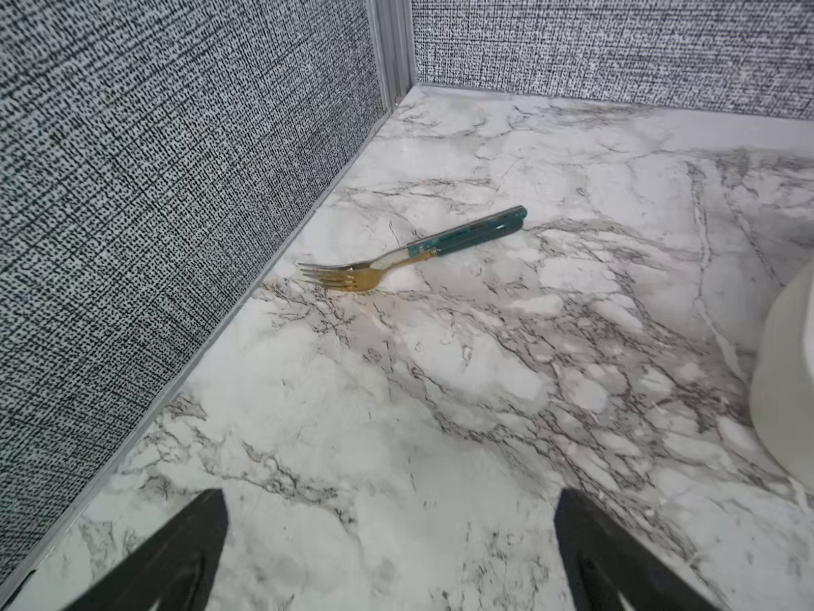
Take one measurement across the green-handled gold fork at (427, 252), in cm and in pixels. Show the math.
Physical span: about 19.3 cm
Edge pixels: (313, 282), (522, 228)
Span in the image = sqrt((522 - 313)^2 + (282 - 228)^2) = 216 px
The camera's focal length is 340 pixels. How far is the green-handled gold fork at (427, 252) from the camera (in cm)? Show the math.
Depth = focal length * physical span / span in the image = 340 * 19.3 / 216 = 30.4 cm
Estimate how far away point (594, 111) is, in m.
0.376
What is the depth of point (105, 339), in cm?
30.0
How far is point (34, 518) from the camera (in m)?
0.272
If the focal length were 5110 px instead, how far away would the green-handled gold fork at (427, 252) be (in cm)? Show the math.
Depth = focal length * physical span / span in the image = 5110 * 19.3 / 216 = 456.6 cm
